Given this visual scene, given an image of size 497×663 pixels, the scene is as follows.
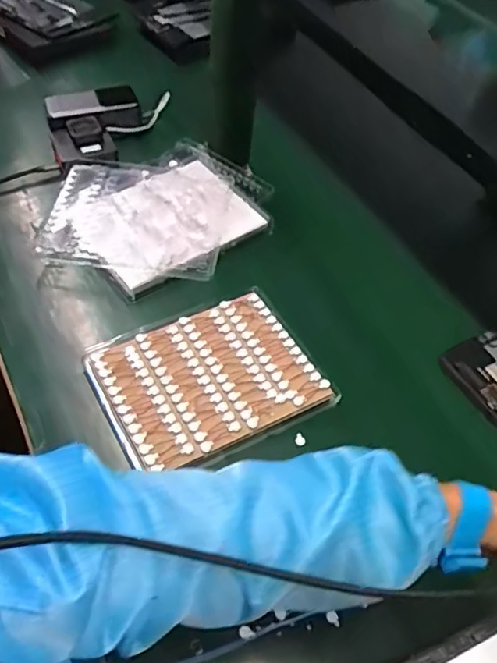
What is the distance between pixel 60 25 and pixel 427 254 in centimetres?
90.4

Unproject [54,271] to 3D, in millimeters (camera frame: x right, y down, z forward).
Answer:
(-240, -73, 685)

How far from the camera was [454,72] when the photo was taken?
4.936ft

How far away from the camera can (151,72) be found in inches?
42.47

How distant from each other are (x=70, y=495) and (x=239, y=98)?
83.6cm

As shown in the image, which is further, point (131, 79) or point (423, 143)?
point (423, 143)

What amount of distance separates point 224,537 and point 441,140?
1.08 meters

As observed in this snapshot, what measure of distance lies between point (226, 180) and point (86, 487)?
1.785ft

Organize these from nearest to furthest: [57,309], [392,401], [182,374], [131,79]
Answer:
[182,374], [57,309], [392,401], [131,79]

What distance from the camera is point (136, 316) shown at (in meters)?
0.64

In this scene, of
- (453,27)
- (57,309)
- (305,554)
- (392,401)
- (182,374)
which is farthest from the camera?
(453,27)

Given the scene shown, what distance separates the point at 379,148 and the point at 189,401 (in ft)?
2.75

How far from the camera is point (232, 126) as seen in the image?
3.309 ft

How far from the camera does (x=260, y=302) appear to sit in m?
0.64

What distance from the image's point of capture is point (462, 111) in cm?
157.3

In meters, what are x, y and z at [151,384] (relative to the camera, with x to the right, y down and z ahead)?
(-0.097, 0.053, 0.551)

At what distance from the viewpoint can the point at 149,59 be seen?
3.517 ft

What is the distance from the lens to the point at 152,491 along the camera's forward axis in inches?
12.51

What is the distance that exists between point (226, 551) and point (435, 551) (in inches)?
5.24

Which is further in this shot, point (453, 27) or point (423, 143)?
point (453, 27)

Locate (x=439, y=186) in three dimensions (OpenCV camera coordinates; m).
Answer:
(0.408, -0.309, 1.262)

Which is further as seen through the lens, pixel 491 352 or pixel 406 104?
pixel 406 104

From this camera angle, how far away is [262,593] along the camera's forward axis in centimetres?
31.8
